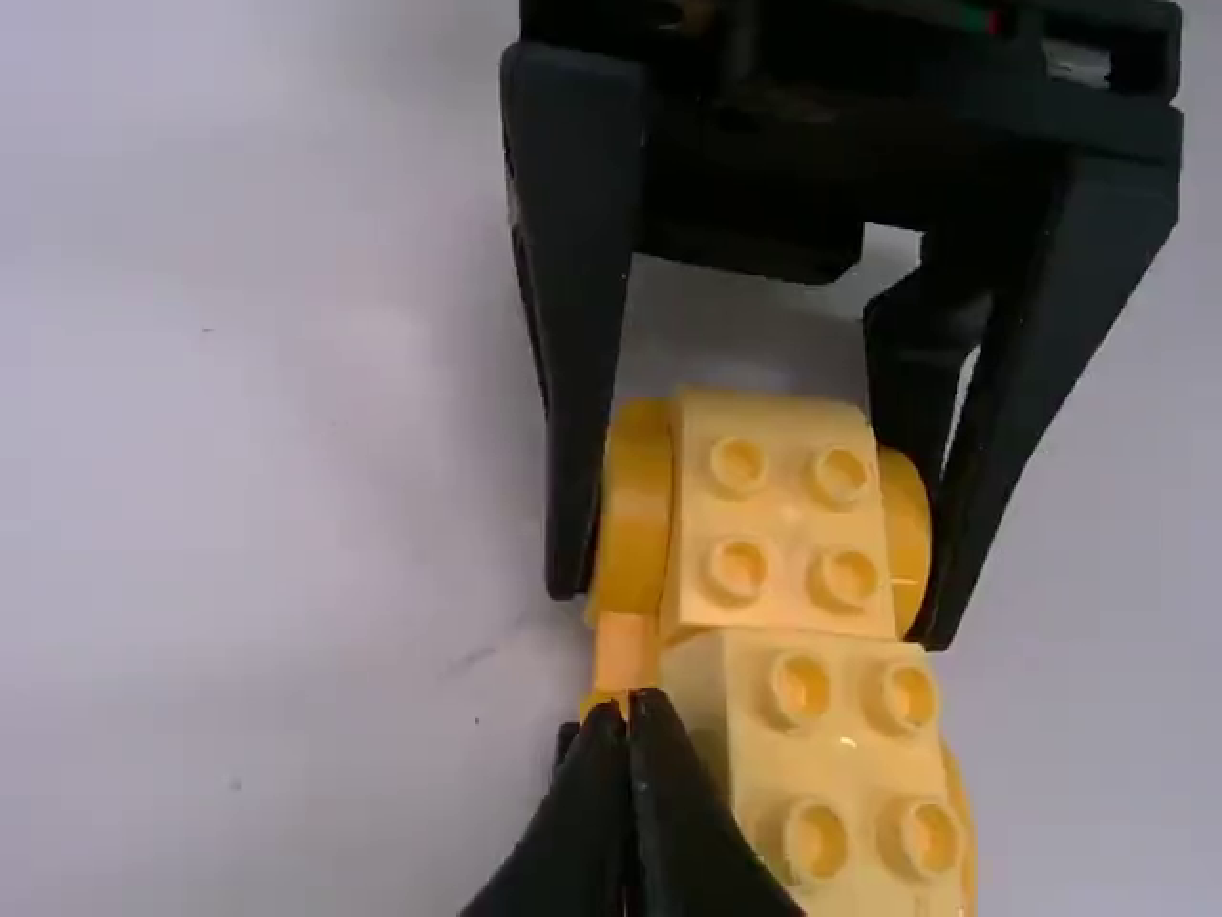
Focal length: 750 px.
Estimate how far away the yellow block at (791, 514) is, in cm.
11.8
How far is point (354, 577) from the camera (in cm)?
14.0
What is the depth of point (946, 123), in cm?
10.6
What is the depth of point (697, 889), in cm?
5.4
